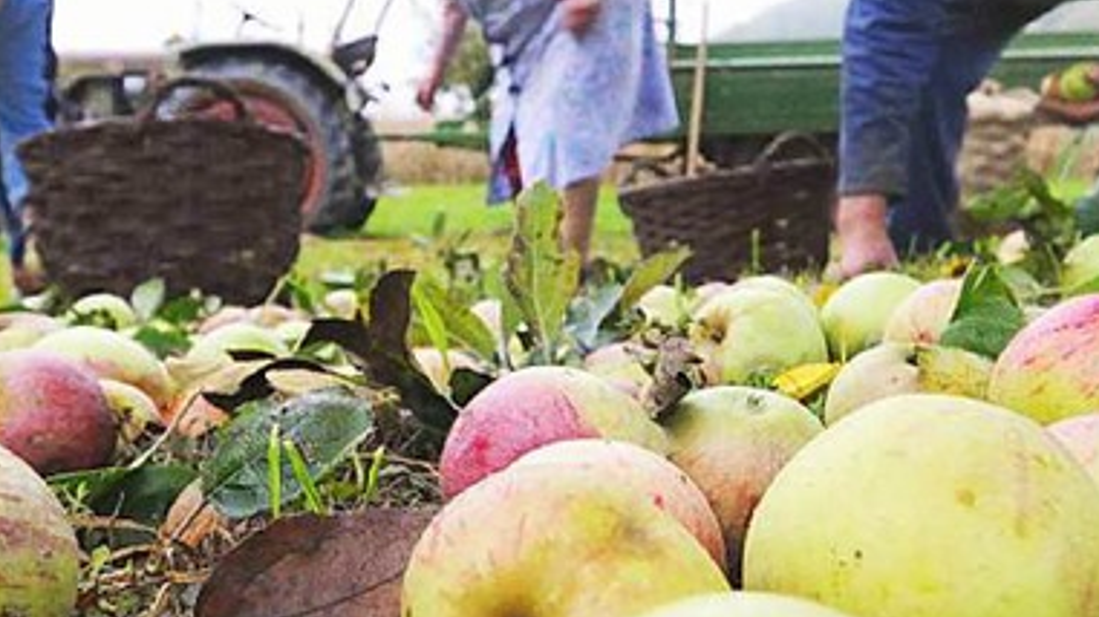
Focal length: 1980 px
The estimated distance from the person in pink jacket at (526, 1) to the wicker basket at (168, 197) is 3.9 feet.
Comparing how far the surface at (722, 465) and the person in pink jacket at (526, 1) are from the camera, the farther is the person in pink jacket at (526, 1).
Of the surface at (898, 459) and the wicker basket at (168, 197), the camera is farther from the wicker basket at (168, 197).
The z-distance from the camera to the surface at (1036, 557) is 6.4 feet.
Going straight from the surface at (387, 312) to the surface at (898, 459) covers 2.3 feet.
From the viewpoint of this photo, the surface at (387, 312) is 8.0 feet away.
